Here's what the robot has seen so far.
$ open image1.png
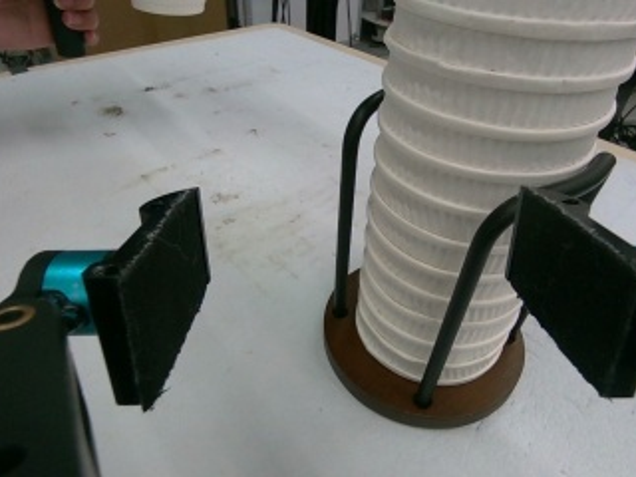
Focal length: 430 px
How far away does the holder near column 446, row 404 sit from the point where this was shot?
around 19.6 cm

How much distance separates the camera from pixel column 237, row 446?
around 19.2 cm

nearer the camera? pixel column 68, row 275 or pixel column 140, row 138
pixel column 68, row 275

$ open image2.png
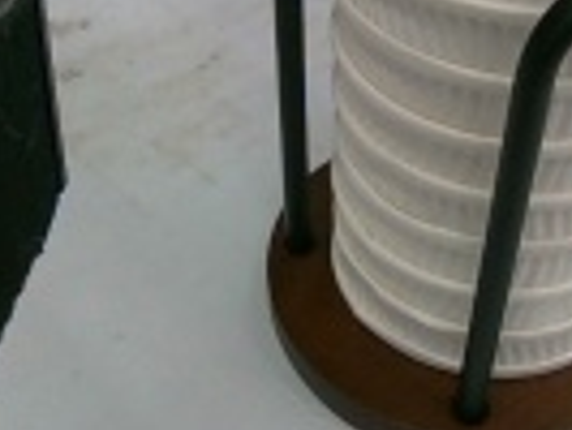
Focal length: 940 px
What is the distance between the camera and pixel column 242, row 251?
around 26.7 cm

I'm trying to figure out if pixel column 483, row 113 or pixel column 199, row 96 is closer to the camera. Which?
pixel column 483, row 113

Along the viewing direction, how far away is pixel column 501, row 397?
around 21.8 cm

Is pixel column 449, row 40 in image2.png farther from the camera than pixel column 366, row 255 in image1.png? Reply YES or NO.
NO

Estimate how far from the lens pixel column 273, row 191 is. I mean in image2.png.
around 28.3 cm

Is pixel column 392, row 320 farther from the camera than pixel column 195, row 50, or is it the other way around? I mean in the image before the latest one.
pixel column 195, row 50

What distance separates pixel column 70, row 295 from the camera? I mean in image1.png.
around 7.9 cm

